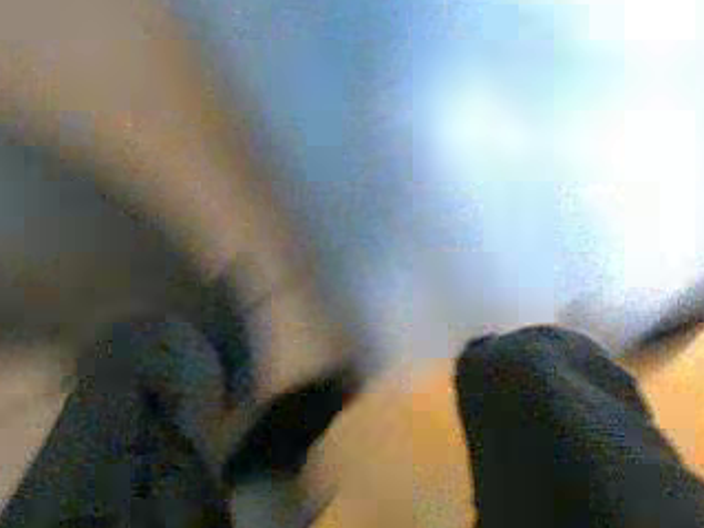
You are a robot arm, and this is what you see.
Pixel <656, 213> or pixel <80, 482>, farther from camera?
=> Pixel <656, 213>
Would you say pixel <685, 328> sits under 7 cm away from the camera? Write 1 for yes and 0 for no.
=> 0
How far back from the lens is pixel <608, 376>, in centimeters?
=> Roughly 8.6 cm
Compute the norm of the vector from pixel <685, 328> to pixel <305, 54>. Report lengths in centimeters.
=> Roughly 10.9 cm
Between pixel <212, 453> and pixel <305, 54>, what's closest to the camera?
=> Pixel <212, 453>
